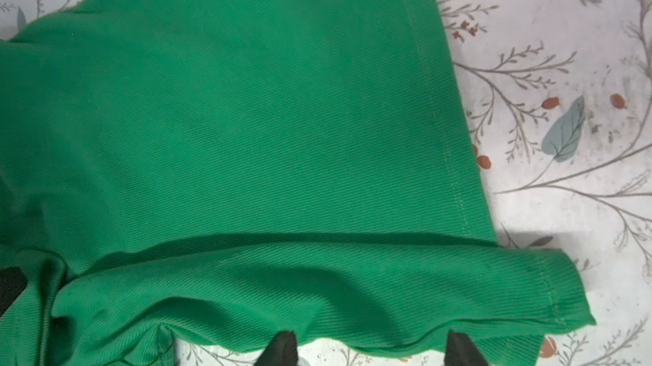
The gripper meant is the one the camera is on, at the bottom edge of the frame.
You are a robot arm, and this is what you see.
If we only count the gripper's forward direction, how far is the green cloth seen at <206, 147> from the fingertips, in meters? 0.130
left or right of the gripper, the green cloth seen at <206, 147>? left
